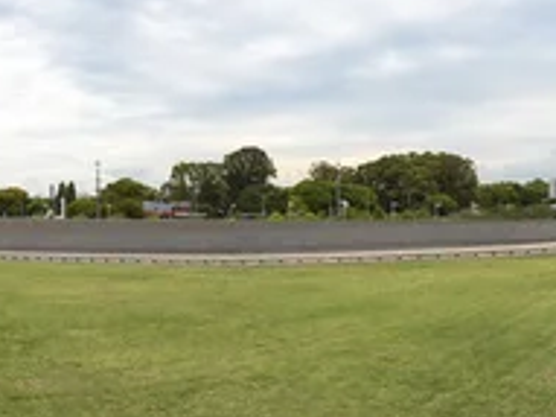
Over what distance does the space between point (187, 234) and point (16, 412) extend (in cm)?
3098

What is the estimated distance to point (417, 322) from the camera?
14080 millimetres

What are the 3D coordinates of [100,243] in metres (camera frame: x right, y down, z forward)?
(-7.99, 1.60, 37.95)

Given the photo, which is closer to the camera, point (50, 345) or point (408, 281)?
point (50, 345)

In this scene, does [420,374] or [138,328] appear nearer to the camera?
[420,374]

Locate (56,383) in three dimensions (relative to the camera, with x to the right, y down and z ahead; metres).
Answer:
(-2.21, 1.76, 8.36)

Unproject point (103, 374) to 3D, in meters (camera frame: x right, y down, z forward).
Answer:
(-1.84, 1.76, 8.92)

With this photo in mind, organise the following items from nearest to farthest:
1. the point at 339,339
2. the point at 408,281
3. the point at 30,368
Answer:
the point at 30,368 < the point at 339,339 < the point at 408,281

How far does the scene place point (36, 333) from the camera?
36.8 feet

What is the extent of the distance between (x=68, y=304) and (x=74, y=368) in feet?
19.5

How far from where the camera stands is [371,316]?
48.3 ft

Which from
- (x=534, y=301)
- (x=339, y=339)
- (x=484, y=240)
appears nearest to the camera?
(x=339, y=339)

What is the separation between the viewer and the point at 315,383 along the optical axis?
9037 mm

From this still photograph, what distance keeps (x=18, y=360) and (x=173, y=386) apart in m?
1.98

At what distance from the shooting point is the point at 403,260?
1245 inches

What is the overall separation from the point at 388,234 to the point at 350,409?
114ft

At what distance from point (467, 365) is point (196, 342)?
331 cm

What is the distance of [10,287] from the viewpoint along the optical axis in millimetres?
17182

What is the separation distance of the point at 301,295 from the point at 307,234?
2134cm

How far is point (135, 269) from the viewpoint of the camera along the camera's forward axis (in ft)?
82.5

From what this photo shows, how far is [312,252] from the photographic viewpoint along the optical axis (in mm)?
38292

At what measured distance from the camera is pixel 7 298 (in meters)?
14.9

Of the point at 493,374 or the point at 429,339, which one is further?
the point at 429,339
